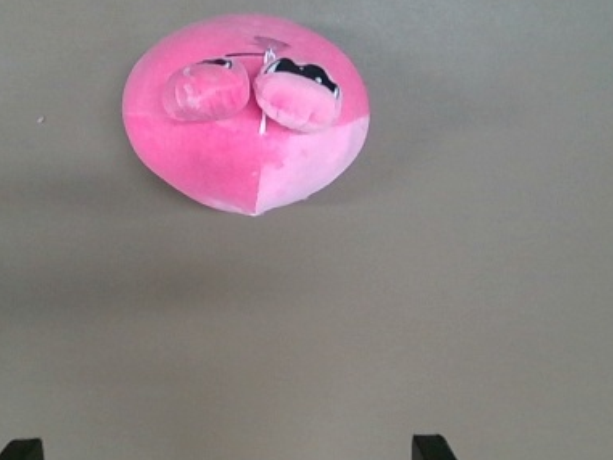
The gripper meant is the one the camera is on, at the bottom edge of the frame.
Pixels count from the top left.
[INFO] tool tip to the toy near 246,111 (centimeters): 27
